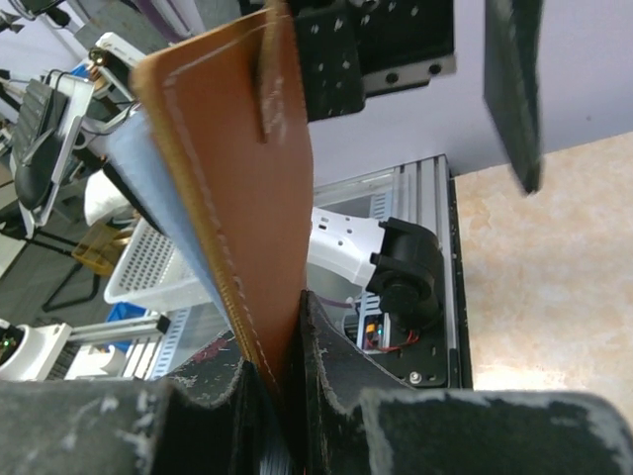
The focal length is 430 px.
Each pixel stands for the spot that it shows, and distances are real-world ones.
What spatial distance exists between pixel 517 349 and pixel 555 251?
14.0 centimetres

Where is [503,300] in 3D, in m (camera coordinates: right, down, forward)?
(0.227, 0.076, 0.527)

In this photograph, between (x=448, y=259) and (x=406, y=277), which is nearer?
(x=406, y=277)

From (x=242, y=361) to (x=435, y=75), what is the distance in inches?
6.86

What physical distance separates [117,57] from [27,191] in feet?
2.783

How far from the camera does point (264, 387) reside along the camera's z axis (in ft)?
0.234

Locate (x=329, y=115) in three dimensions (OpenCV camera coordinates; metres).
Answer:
(0.007, -0.062, 0.218)

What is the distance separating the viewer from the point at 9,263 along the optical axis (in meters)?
3.745

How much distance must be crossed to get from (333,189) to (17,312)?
10.492 feet

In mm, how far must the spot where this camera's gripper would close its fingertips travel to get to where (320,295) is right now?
517

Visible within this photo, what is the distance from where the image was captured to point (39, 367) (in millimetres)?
791

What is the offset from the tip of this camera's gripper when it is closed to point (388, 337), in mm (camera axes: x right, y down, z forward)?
(102, 107, 405)

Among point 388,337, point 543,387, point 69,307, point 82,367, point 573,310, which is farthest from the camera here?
point 69,307

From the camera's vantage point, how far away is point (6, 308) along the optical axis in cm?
314.6

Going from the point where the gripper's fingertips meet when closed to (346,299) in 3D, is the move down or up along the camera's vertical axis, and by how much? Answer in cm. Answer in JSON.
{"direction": "down", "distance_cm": 6.7}

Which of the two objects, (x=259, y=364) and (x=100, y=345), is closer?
(x=259, y=364)

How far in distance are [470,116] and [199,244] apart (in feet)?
2.249

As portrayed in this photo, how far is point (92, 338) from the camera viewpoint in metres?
0.841

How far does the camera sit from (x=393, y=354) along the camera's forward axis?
53.7 centimetres

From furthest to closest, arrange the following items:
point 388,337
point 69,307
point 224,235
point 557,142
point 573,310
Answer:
point 69,307
point 557,142
point 388,337
point 573,310
point 224,235

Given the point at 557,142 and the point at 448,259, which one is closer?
the point at 448,259

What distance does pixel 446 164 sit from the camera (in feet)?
2.418

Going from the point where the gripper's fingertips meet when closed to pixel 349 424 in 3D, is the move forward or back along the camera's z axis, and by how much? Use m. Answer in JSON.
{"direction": "back", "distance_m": 0.116}

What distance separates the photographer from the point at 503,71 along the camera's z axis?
0.467ft

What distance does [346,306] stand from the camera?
2.013 feet

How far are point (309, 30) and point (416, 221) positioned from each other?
511mm

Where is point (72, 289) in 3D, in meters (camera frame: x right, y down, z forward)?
(-1.656, 0.353, 2.815)
